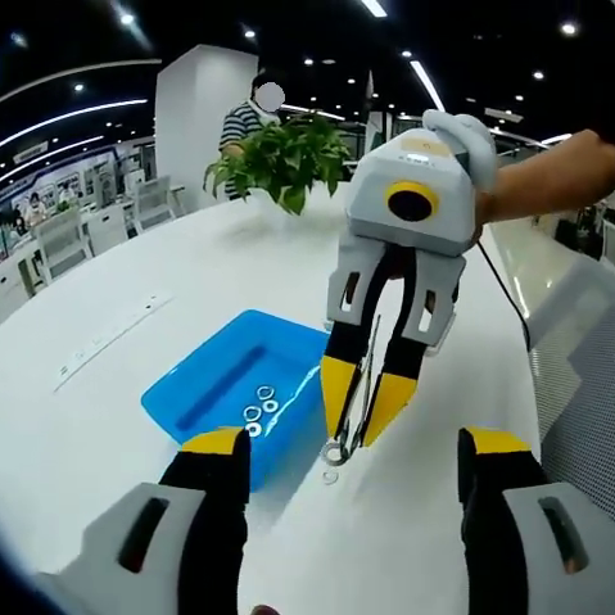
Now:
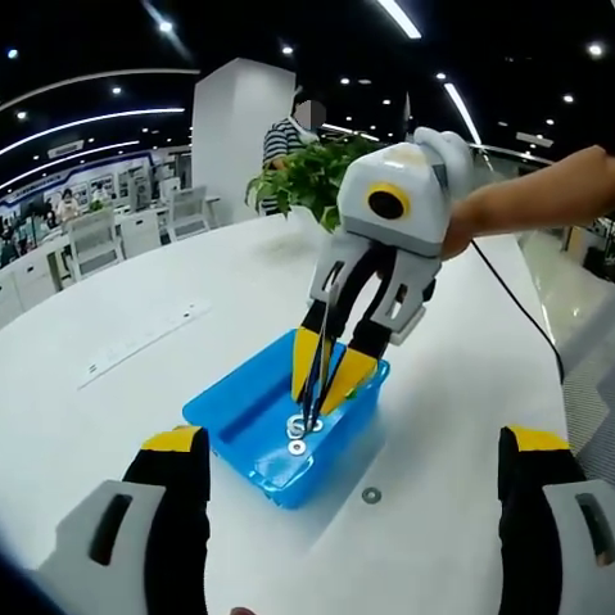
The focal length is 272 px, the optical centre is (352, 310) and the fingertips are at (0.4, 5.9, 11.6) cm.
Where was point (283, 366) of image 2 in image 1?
[239, 348]
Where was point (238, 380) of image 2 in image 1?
[193, 365]
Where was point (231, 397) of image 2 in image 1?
[189, 382]
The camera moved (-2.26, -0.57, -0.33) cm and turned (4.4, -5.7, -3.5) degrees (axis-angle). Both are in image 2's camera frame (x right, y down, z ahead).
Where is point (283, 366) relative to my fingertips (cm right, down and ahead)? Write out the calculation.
In image 1: (239, 348)
Lens distortion: too large to triangulate
Depth ≈ 29.5 cm
Right of the camera ≈ -7.8 cm
Down from the camera ≈ 6.4 cm
Offset = (right, down, depth) - fingertips = (-7.8, 6.4, 29.5) - (0.4, 5.9, 11.6) = (-8.2, 0.5, 17.9) cm
Between the fingers? no
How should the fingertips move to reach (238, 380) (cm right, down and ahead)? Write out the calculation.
In image 1: (193, 365)
Lens distortion: too large to triangulate
Depth ≈ 24.0 cm
Right of the camera ≈ -11.1 cm
Down from the camera ≈ 6.8 cm
Offset = (right, down, depth) - fingertips = (-11.1, 6.8, 24.0) - (0.4, 5.9, 11.6) = (-11.5, 0.9, 12.4) cm
Between the fingers? no
